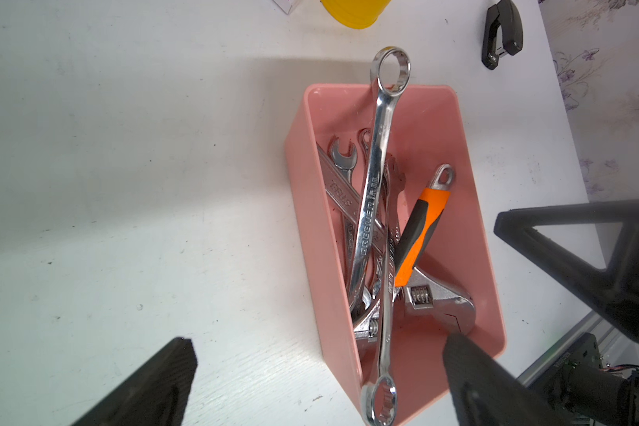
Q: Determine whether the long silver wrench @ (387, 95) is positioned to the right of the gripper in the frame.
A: Yes
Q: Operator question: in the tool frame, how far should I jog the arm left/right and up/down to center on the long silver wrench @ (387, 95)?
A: Move 5.1 centimeters right and 6.1 centimeters up.
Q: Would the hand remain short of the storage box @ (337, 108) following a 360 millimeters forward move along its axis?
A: No
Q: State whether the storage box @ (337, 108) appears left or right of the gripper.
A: Should be right.
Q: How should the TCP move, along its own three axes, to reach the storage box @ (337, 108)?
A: Move 1.3 centimeters right, 4.9 centimeters up and 17.7 centimeters forward.
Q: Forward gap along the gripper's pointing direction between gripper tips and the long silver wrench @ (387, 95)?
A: 15.5 centimeters forward.
